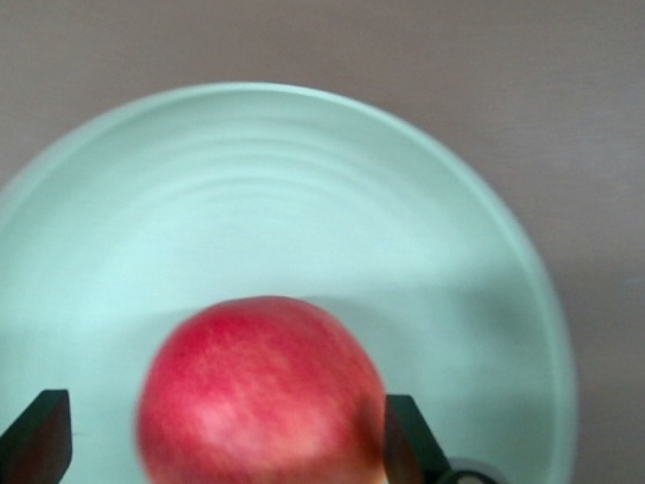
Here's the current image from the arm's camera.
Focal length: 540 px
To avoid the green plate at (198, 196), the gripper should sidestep right.
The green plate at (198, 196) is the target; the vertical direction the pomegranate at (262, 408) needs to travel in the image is up.
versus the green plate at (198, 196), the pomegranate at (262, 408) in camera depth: closer
